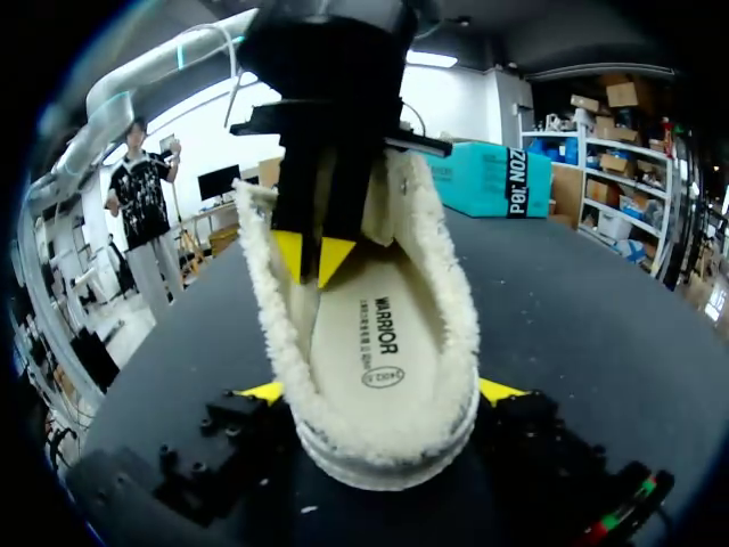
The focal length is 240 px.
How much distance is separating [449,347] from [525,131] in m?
4.150

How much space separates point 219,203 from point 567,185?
3801 millimetres

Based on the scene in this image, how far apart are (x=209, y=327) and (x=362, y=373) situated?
158 mm

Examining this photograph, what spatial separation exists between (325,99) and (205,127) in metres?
3.747

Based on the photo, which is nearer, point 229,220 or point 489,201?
point 489,201

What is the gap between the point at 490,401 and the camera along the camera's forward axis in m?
0.076

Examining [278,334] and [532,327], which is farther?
[532,327]

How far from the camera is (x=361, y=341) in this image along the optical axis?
11.3 centimetres

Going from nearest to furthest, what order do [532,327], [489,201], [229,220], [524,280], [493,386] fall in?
[493,386] < [532,327] < [524,280] < [489,201] < [229,220]

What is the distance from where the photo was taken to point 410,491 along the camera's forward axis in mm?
68

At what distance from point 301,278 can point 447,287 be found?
9.9 cm

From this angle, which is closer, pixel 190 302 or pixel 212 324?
pixel 212 324

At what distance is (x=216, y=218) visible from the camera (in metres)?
2.590

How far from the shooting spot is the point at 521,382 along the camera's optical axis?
107 mm

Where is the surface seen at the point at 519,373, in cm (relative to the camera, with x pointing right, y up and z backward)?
(7.8, -4.6, -11.2)

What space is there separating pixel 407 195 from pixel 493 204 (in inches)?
14.72

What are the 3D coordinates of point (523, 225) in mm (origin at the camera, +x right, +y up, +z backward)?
(273, 126, -385)

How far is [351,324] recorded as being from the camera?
0.406ft

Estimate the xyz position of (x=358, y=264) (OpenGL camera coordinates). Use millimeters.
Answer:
(-15, 18, -166)

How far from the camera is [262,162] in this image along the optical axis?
148.3 cm

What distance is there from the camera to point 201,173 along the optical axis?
2.285m

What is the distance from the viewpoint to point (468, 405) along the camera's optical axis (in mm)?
61

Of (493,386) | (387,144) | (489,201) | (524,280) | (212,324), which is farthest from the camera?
(489,201)
